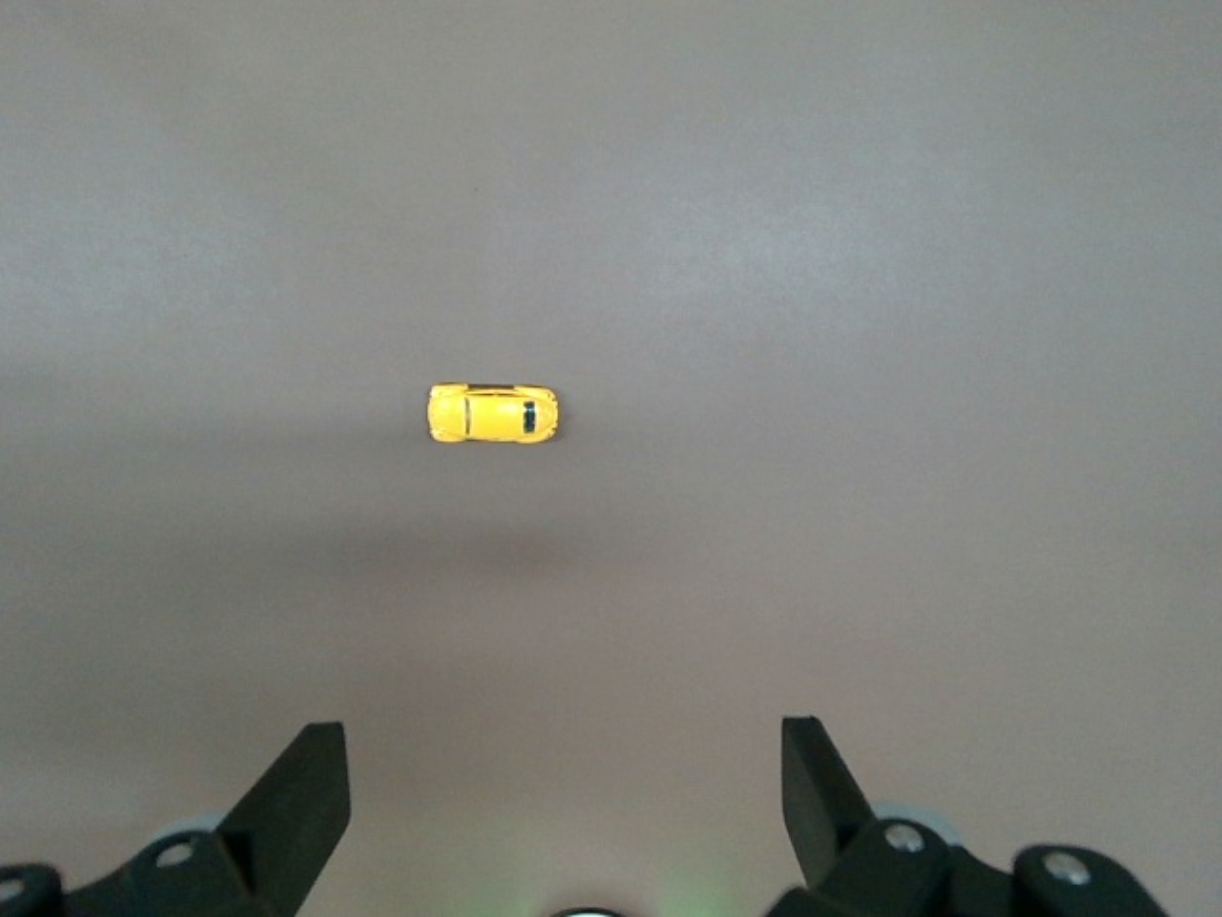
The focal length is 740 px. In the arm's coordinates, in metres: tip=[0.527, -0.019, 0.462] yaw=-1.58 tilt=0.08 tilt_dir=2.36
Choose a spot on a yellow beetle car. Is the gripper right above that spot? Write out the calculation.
Yellow beetle car: at (464, 411)
Going straight down, the gripper lands at: (626, 438)
Gap right in the picture ~ -0.125 m
Gap up in the picture ~ 0.028 m
Picture right, in the arm's axes = (cos(yaw), sin(yaw)) = (cos(-1.58), sin(-1.58)) = (-0.009, -1.000)
Picture up, in the arm's axes = (-sin(yaw), cos(yaw)) = (1.000, -0.009)
Move = gap right * picture right + gap up * picture up = -0.125 * (-0.009, -1.000) + 0.028 * (1.000, -0.009) = (0.029, 0.125) m
Target = tip + move = (0.527, -0.019) + (0.029, 0.125) = (0.556, 0.106) m
Length of the move = sqrt(0.029**2 + 0.125**2) = 0.128 m
Lined up (within 0.02 m)? 0.128 >= 0.02, so no
